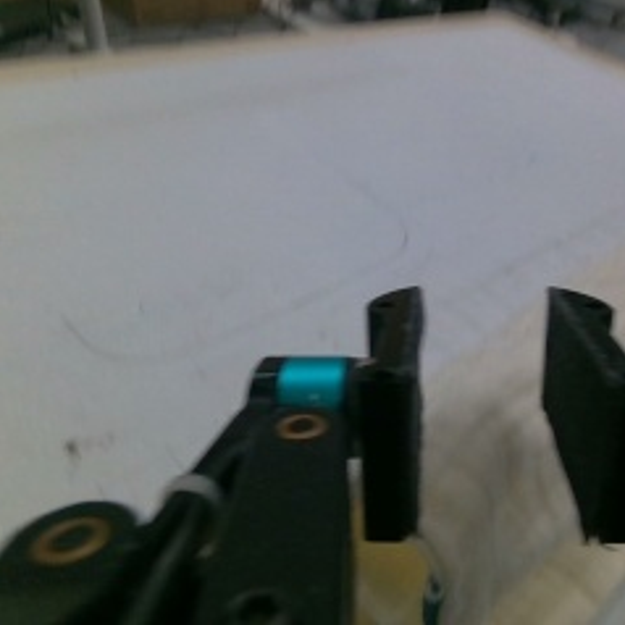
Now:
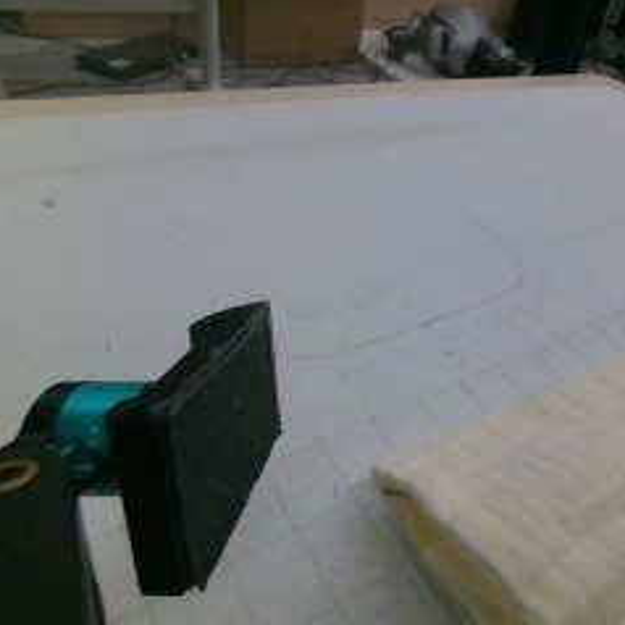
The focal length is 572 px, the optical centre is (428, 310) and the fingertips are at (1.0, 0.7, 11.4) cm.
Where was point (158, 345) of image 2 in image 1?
out of view
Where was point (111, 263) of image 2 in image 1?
out of view
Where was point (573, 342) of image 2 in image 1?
[459, 306]
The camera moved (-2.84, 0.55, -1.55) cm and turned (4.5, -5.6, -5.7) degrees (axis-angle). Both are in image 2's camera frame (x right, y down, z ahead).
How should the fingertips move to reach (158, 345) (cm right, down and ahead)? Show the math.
In image 1: out of view, so can't triangulate
Depth by eye ≈ 20.4 cm
Right of the camera = (x - centre x) × depth / focal length = (158 - 428) × 20.4 / 572 = -9.6 cm
Down from the camera = (y - centre y) × depth / focal length = (345 - 310) × 20.4 / 572 = 1.2 cm
From the fingertips = (right, down, depth) - fingertips = (-9.6, 1.2, 20.4) - (1.0, 0.7, 11.4) = (-10.6, 0.5, 9.0) cm
Between the fingers? no
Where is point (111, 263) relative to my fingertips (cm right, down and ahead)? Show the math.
In image 1: out of view, so can't triangulate
Depth by eye ≈ 23.3 cm
Right of the camera = (x - centre x) × depth / focal length = (111 - 428) × 23.3 / 572 = -12.9 cm
Down from the camera = (y - centre y) × depth / focal length = (263 - 310) × 23.3 / 572 = -1.9 cm
From the fingertips = (right, down, depth) - fingertips = (-12.9, -1.9, 23.3) - (1.0, 0.7, 11.4) = (-13.9, -2.6, 11.9) cm
Between the fingers? no
